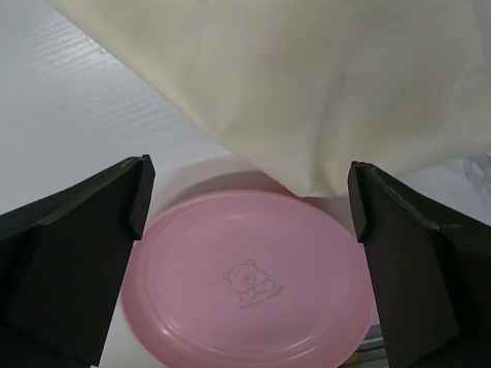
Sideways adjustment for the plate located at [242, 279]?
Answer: Left by 0.013 m
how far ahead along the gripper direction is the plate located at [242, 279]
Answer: Around 0.031 m
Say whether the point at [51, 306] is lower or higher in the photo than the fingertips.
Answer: Lower
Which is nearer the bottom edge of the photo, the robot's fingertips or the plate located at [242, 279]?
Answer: The plate located at [242, 279]
